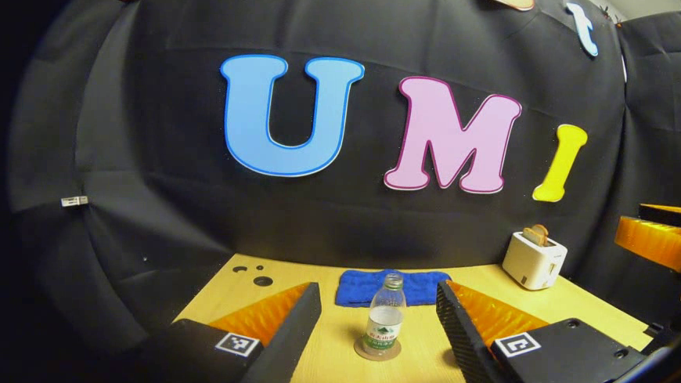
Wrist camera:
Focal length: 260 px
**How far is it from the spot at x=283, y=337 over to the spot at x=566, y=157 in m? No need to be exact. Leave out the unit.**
0.92

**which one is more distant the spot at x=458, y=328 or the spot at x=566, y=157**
spot at x=566, y=157

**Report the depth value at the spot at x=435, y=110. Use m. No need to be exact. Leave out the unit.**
0.56

